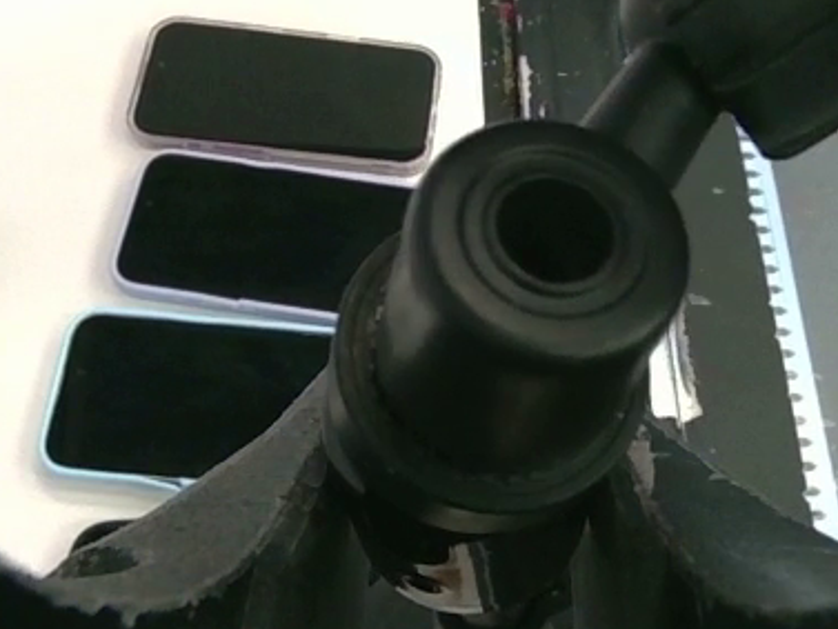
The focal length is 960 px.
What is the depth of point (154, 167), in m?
0.459
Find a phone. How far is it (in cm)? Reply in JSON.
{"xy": [256, 87], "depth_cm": 48.6}
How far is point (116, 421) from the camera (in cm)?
40.4
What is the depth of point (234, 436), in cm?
40.6
